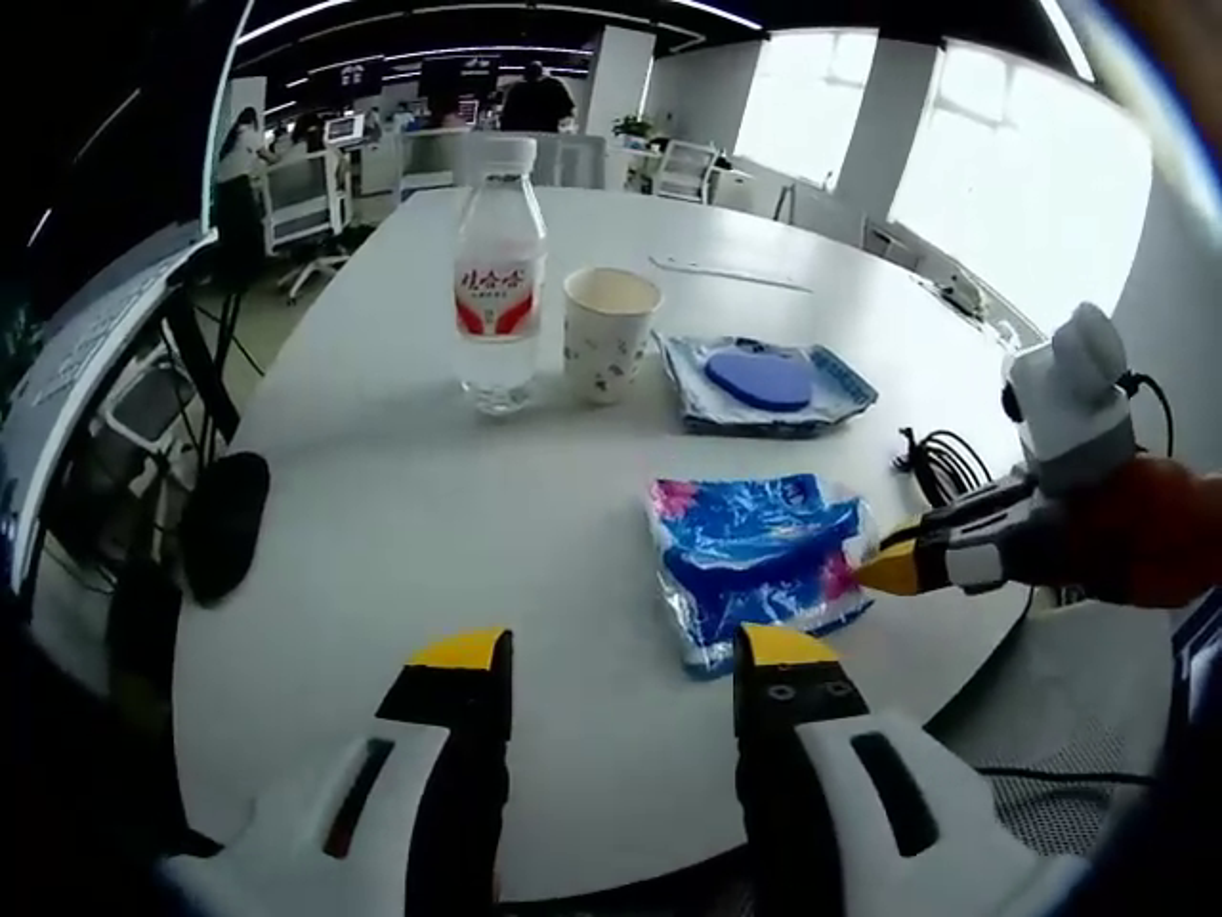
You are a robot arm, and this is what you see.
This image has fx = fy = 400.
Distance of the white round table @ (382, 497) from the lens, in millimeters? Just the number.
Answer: 203
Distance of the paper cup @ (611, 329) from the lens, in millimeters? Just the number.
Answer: 235
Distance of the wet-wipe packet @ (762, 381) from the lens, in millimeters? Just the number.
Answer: 333
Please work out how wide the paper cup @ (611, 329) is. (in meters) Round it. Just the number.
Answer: 0.05
